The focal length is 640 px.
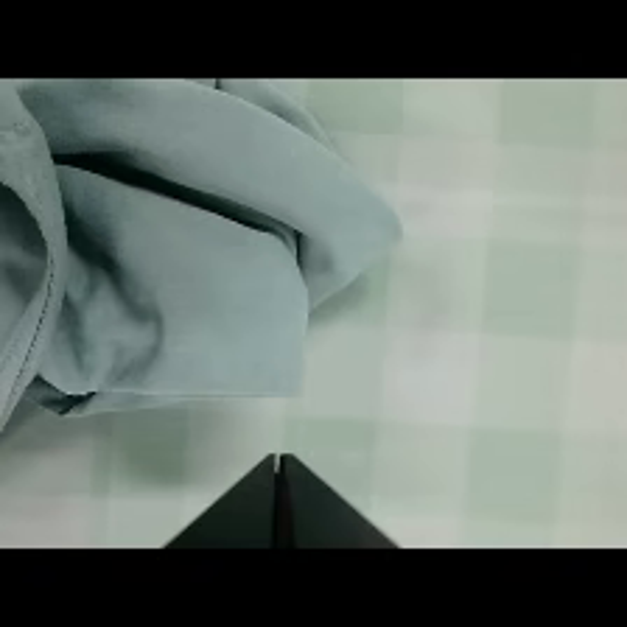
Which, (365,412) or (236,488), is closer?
(236,488)

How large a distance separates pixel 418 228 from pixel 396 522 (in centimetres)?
12.6

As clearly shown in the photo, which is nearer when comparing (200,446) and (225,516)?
(225,516)

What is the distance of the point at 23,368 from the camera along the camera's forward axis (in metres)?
0.204

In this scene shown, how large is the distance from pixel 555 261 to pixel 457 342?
2.13 inches

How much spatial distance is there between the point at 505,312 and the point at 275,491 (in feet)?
0.507

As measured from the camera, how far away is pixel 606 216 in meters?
0.274

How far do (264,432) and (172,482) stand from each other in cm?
4.5

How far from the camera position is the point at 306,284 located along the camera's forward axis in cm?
25.7

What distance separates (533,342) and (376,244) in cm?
8.2

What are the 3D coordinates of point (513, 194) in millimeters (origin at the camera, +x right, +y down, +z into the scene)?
(102, -65, 272)

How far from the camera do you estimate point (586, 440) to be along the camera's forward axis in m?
0.278

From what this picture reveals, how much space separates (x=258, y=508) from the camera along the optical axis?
0.152 m

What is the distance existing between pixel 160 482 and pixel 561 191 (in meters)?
0.210

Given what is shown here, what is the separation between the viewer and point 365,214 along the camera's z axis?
0.254 metres

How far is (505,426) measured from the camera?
0.908ft

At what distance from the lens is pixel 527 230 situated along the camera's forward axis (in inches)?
10.75

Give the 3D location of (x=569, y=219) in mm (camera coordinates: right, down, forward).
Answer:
(126, -55, 274)

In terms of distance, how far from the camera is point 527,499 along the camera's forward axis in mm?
279

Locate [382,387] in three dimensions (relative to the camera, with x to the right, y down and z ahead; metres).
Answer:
(0.047, 0.017, 0.274)

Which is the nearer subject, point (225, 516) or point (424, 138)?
point (225, 516)
